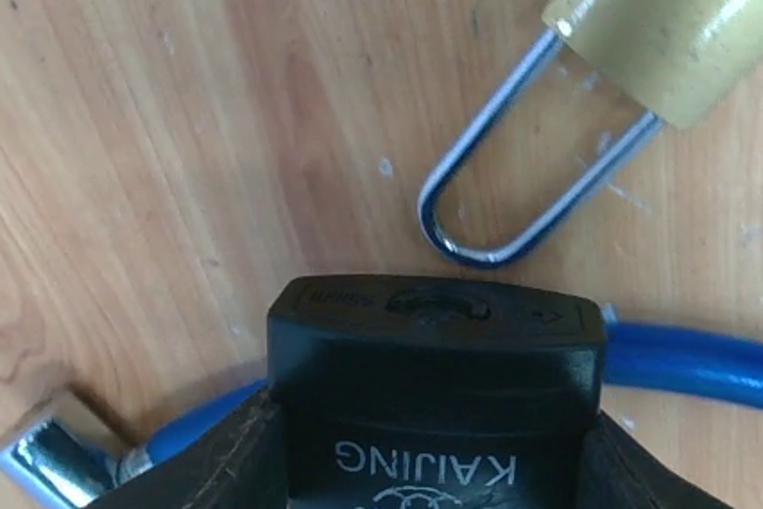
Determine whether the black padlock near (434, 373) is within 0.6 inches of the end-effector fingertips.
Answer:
no
